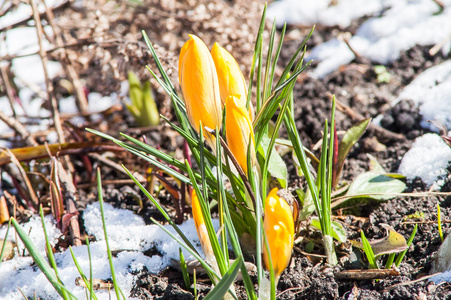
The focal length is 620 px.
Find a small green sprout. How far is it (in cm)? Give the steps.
Location: (142, 102)
Edges: (131, 72), (150, 125)
Apparent size = sqrt((150 - 131)**2 + (125 - 72)**2) = 56 px
Actual size ~ 3.4 cm
Depth = focal length * actual size / apparent size = 620 * 3.4 / 56 = 37.6 cm
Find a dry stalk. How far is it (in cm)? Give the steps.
Location: (70, 203)
Edges: (58, 161), (78, 245)
Apparent size = sqrt((78 - 58)**2 + (245 - 161)**2) = 86 px
Actual size ~ 4.2 cm
Depth = focal length * actual size / apparent size = 620 * 4.2 / 86 = 30.3 cm
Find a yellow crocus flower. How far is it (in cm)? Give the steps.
Location: (200, 85)
Edges: (190, 34), (210, 145)
Apparent size = sqrt((210 - 190)**2 + (145 - 34)**2) = 113 px
Actual size ~ 4.0 cm
Depth = focal length * actual size / apparent size = 620 * 4.0 / 113 = 21.9 cm
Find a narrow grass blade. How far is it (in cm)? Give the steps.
Location: (221, 200)
Edges: (216, 130), (227, 267)
Apparent size = sqrt((227 - 216)**2 + (267 - 130)**2) = 137 px
Actual size ~ 4.8 cm
Depth = focal length * actual size / apparent size = 620 * 4.8 / 137 = 21.7 cm
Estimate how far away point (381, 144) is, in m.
0.334
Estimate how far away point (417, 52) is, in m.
0.406
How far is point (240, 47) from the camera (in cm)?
38.1
